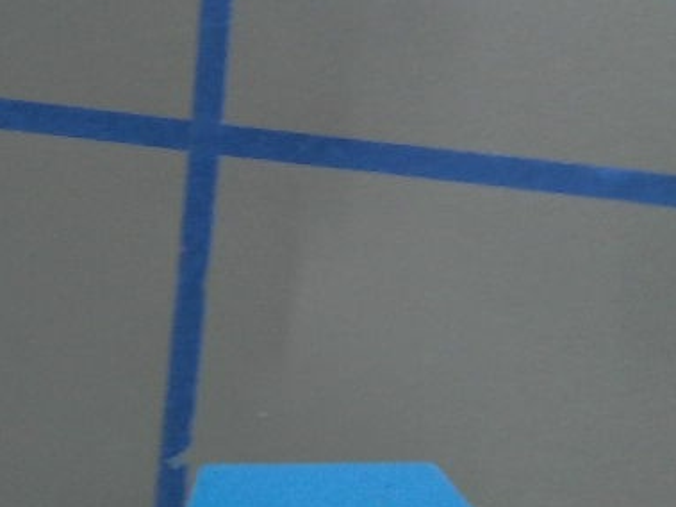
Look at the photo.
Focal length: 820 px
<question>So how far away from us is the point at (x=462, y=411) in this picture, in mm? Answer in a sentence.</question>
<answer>The point at (x=462, y=411) lies at roughly 267 mm from the camera.</answer>
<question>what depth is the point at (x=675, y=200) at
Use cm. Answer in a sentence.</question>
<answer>In this image, the depth of the point at (x=675, y=200) is roughly 26.4 cm.</answer>
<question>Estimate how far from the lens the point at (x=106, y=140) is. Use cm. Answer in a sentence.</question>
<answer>The camera sees the point at (x=106, y=140) at a depth of 25.5 cm.</answer>
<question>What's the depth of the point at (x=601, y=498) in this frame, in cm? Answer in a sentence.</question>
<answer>The distance between the lens and the point at (x=601, y=498) is 27.2 cm.</answer>
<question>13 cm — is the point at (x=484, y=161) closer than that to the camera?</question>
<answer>No</answer>
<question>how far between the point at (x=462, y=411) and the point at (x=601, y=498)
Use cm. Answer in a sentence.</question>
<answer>Measured in 3D, the distance from the point at (x=462, y=411) to the point at (x=601, y=498) is 5.1 cm.</answer>
